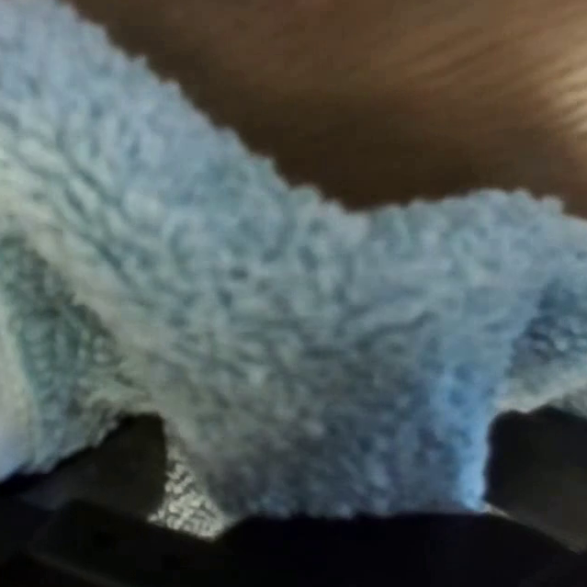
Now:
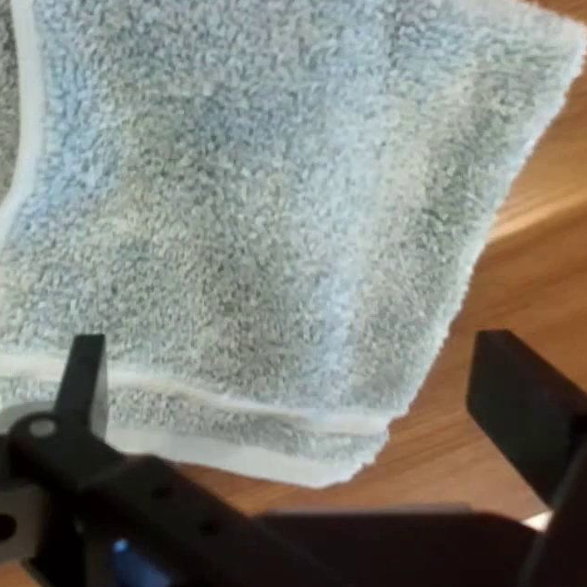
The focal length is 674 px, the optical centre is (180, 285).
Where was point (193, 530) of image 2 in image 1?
on the gripper
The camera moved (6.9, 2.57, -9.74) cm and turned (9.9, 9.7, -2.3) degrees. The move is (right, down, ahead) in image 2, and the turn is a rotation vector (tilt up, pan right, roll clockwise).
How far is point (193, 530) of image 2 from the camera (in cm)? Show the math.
Same point in image 1: it moves with the camera, so can't triangulate
Depth by eye ~ 8.3 cm
